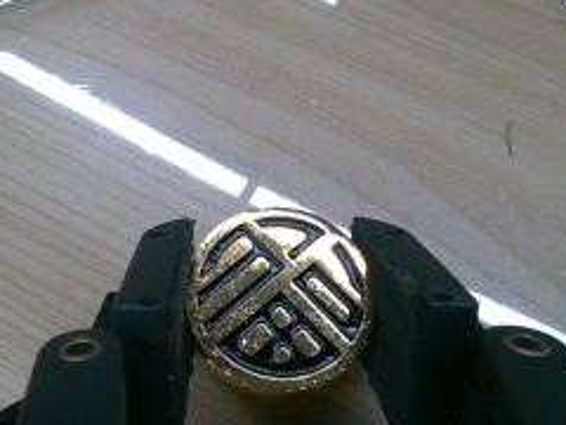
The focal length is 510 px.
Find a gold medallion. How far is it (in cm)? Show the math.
Position in the image: (279, 296)
Edge pixels: (279, 211), (279, 390)
Span in pixels = 390 − 211 = 179 px
Physical span ≈ 2.9 cm
Distance = focal length × physical span ÷ span in pixels = 510 × 2.9 ÷ 179 = 8.3 cm
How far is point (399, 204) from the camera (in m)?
0.126
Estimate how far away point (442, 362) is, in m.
0.068
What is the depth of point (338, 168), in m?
0.130
